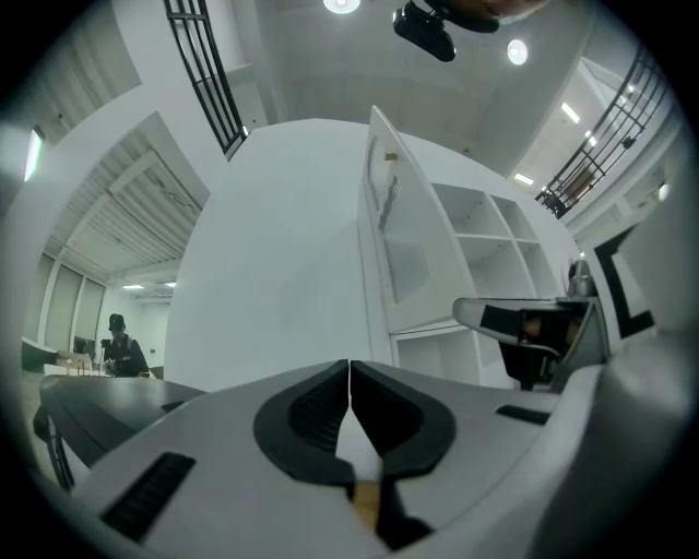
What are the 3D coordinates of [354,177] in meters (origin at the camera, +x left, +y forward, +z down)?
(-0.043, 1.057, -0.720)

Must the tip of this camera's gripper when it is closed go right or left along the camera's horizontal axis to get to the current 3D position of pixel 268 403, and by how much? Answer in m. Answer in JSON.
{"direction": "left", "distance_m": 0.042}

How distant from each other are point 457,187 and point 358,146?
103.0 centimetres

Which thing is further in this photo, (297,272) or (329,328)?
(297,272)

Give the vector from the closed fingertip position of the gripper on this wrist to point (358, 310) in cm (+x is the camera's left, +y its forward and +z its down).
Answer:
(-3.7, 59.7, 8.4)

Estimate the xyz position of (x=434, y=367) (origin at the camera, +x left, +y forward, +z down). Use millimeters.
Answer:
(-366, 609, 377)

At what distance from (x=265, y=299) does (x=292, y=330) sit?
7.58 inches

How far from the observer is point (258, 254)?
800 mm

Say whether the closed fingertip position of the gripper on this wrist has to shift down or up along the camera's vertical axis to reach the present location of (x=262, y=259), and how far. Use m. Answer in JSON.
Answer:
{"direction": "up", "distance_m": 0.156}

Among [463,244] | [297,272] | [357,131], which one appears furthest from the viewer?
[357,131]

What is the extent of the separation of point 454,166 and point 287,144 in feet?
5.289

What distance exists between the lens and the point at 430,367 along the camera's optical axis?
610 millimetres

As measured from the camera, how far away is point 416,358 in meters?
0.625

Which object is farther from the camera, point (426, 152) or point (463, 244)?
point (426, 152)

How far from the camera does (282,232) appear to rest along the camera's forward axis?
85.8cm

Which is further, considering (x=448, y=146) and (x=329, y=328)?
(x=448, y=146)

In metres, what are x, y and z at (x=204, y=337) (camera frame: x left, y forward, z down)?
(0.693, 0.625, 0.285)

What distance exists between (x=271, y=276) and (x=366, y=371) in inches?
30.25

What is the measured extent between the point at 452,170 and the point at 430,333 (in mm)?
1534

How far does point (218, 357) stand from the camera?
0.595 metres

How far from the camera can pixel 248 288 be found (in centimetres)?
72.7

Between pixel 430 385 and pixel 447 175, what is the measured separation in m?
1.630

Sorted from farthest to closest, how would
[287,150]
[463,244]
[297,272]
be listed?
[287,150], [297,272], [463,244]

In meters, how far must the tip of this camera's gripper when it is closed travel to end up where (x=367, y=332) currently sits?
0.592

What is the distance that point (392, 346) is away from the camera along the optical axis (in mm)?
420

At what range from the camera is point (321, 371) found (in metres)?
0.090

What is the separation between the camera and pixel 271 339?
64.4 cm
